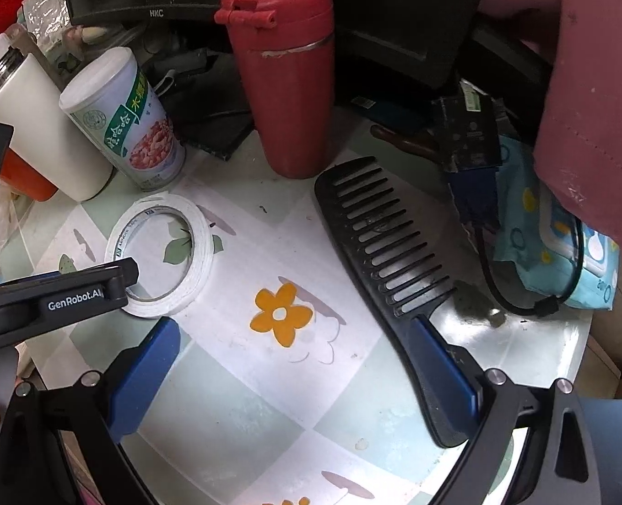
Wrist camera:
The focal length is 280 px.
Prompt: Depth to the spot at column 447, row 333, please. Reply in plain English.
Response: Approximately 7.1 inches.

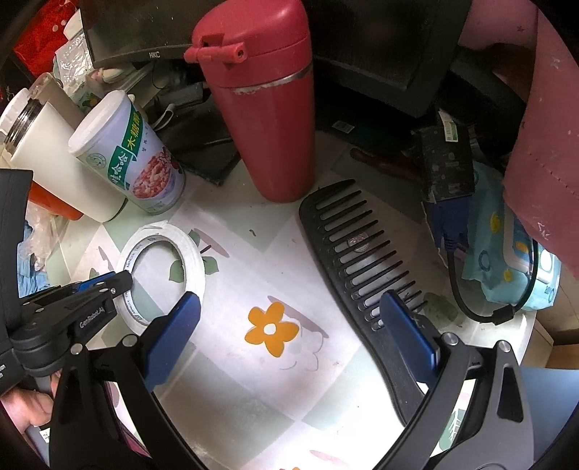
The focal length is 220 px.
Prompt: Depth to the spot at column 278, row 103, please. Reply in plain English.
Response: Approximately 3.7 inches.

